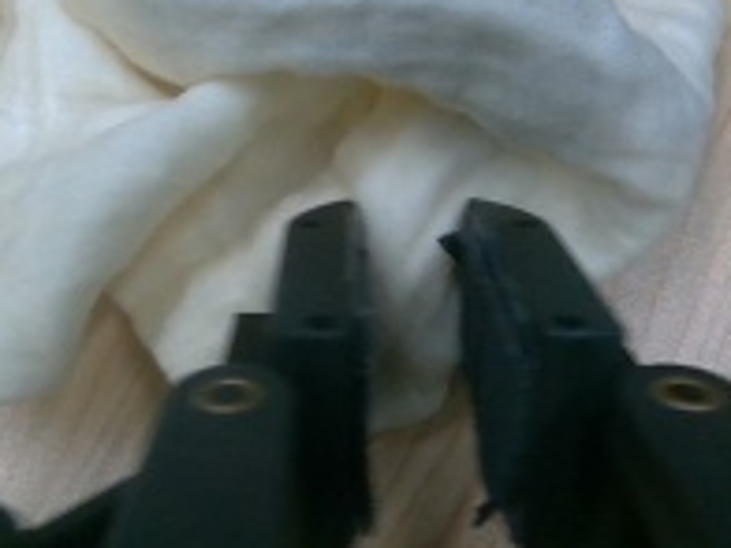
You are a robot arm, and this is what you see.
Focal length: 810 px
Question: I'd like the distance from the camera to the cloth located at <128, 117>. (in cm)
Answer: 10.4 cm.

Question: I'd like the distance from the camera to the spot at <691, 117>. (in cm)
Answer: 10.1 cm.

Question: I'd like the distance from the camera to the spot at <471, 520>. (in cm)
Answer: 10.5 cm.

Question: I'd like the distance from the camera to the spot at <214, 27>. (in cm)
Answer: 9.4 cm.

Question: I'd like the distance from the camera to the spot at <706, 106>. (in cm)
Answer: 11.5 cm.

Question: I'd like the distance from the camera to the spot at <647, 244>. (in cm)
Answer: 10.5 cm.

